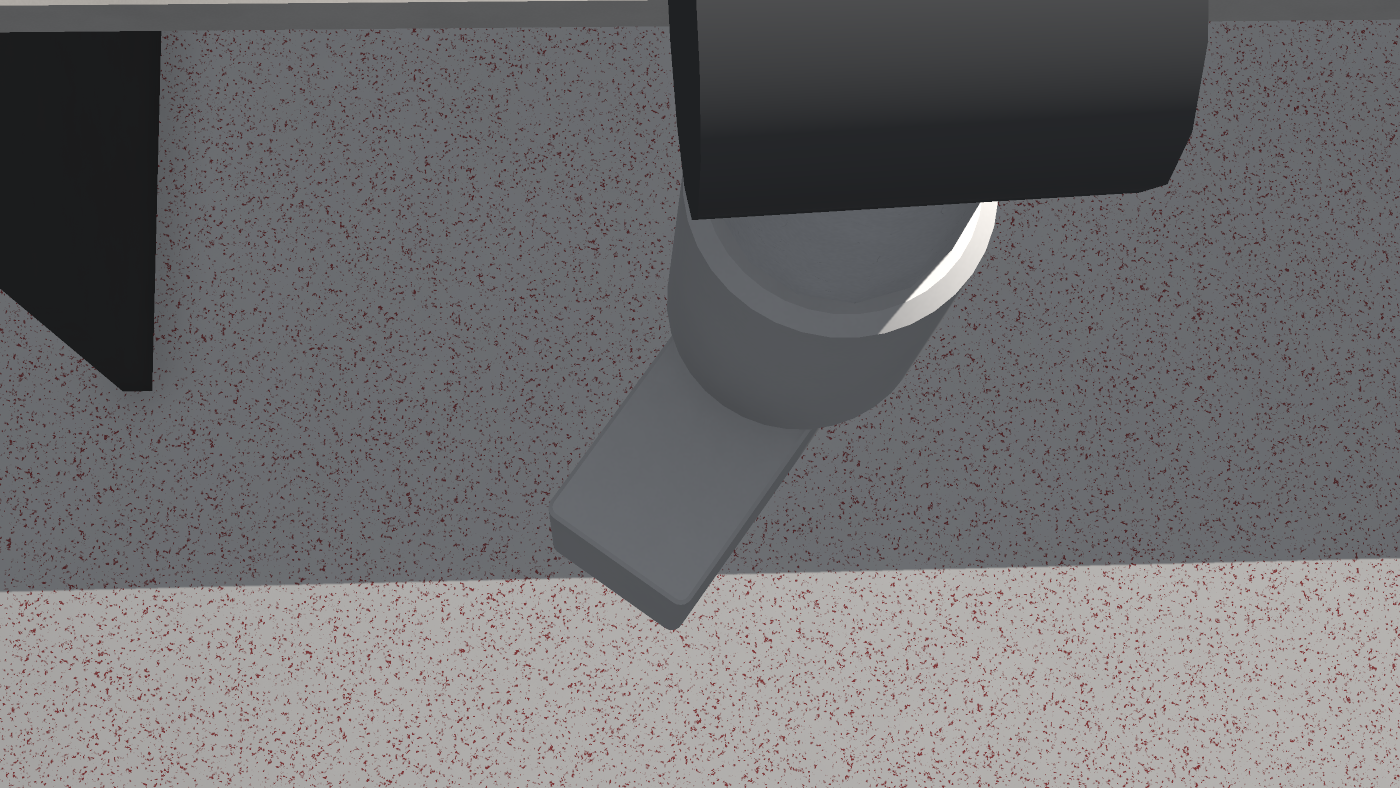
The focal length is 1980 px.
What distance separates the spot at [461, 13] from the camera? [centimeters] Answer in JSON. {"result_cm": 75.0}
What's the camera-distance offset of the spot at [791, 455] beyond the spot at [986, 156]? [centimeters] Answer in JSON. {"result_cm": 14.9}
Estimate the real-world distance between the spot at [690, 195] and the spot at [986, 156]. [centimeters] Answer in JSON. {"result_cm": 3.9}
